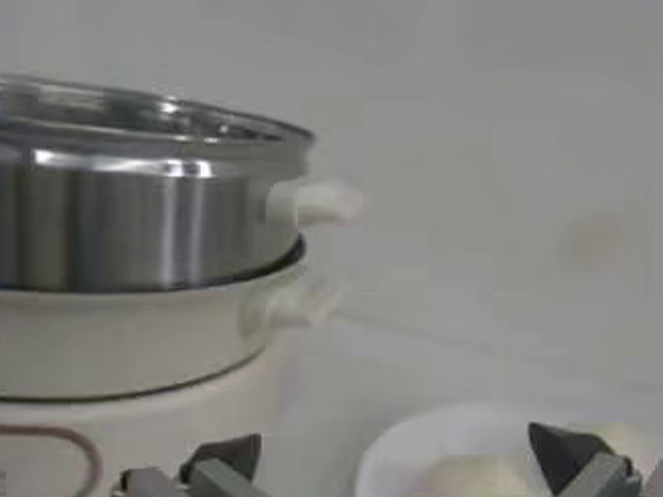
Camera distance of the point at (274,218)? 345 mm.
From where this photo was taken, how far away is the steamer located at (39,207)? 274 mm.
What is the distance between the camera and the point at (74,240)? 281 mm.
